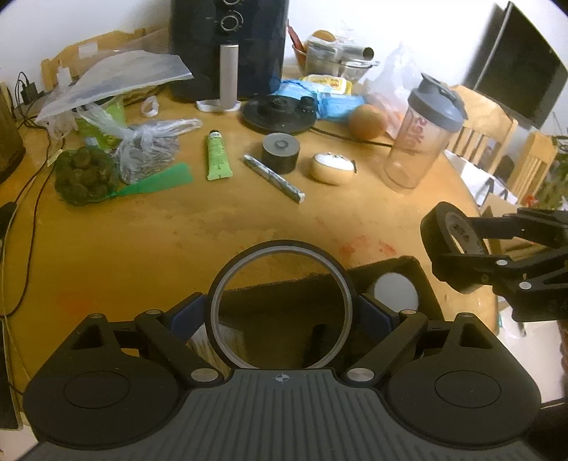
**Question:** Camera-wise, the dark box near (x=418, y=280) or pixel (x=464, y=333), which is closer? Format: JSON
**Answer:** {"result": "pixel (x=464, y=333)"}

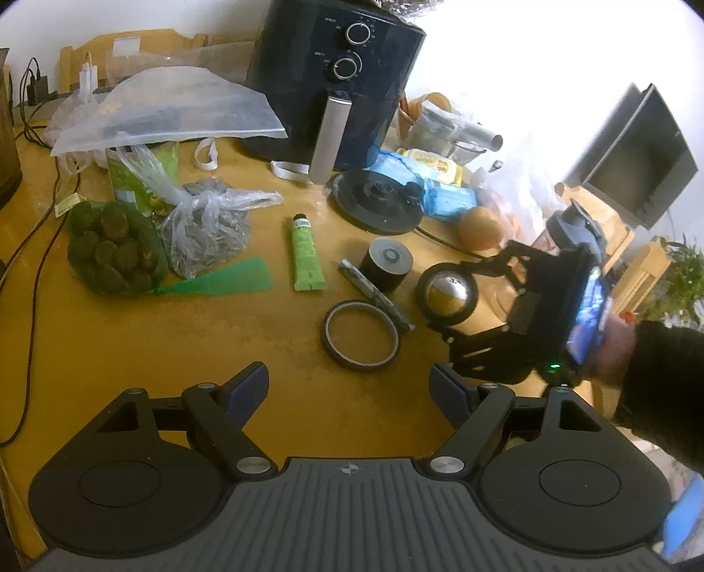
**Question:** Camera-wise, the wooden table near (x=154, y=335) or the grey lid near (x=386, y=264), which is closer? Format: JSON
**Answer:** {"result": "wooden table"}

